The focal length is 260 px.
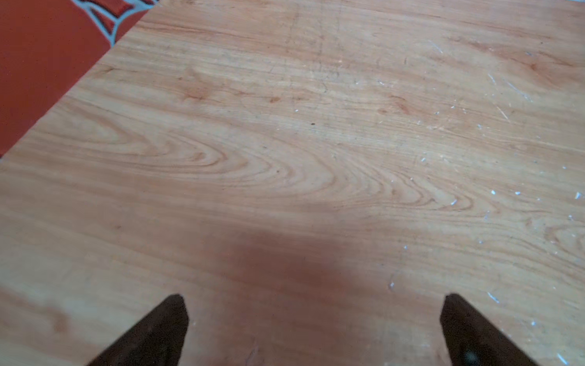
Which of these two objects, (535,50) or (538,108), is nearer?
(538,108)

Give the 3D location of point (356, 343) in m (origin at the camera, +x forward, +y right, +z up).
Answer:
(0.146, 0.035, -0.080)

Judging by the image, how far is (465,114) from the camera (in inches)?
8.52

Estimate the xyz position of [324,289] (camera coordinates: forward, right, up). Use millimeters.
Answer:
(159, 19, -58)

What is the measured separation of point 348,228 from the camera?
174 mm

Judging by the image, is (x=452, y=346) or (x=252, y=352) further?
(x=252, y=352)

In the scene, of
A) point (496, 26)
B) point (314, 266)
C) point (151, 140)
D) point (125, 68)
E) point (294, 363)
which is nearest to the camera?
point (294, 363)

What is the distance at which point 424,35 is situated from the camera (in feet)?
0.88

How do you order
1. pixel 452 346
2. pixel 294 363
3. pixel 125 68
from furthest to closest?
pixel 125 68 → pixel 294 363 → pixel 452 346

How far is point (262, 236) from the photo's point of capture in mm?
174

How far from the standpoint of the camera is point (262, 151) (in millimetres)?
204

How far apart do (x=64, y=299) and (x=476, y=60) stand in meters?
0.38

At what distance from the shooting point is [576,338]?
14.1 cm

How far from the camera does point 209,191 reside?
190mm

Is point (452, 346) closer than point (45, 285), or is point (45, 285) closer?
point (452, 346)

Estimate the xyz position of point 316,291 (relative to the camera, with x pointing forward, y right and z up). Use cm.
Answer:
(15.8, 1.5, -5.9)

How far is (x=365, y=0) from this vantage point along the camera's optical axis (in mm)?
303

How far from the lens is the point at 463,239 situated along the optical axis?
168mm

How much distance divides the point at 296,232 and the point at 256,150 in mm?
69

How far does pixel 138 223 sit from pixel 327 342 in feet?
0.44

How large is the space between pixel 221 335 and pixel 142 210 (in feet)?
0.30

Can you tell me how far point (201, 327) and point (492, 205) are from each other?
0.659 feet
